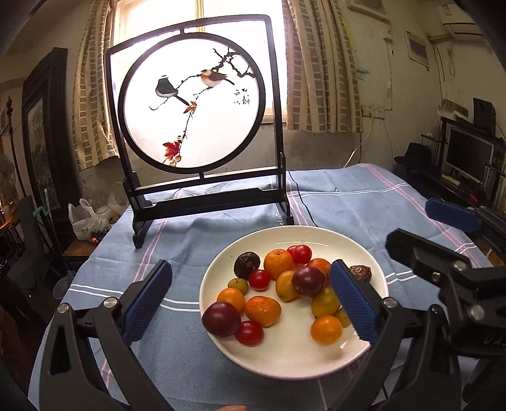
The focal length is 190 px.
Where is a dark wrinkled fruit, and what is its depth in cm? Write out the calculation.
Position in the image: (246, 263)
Opposite edges: (235, 275), (256, 254)
Apparent span = sqrt((256 - 235)^2 + (275 - 254)^2) = 30 px
Physical span ≈ 4.2 cm
Depth = focal length * physical span / apparent span = 190 * 4.2 / 30 = 26.6 cm
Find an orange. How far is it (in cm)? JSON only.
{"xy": [262, 310], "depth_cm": 19.7}
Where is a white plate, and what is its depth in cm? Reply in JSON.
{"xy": [287, 354], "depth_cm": 17.1}
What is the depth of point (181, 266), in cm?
31.5
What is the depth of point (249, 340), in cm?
17.7
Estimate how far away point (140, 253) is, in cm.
35.3
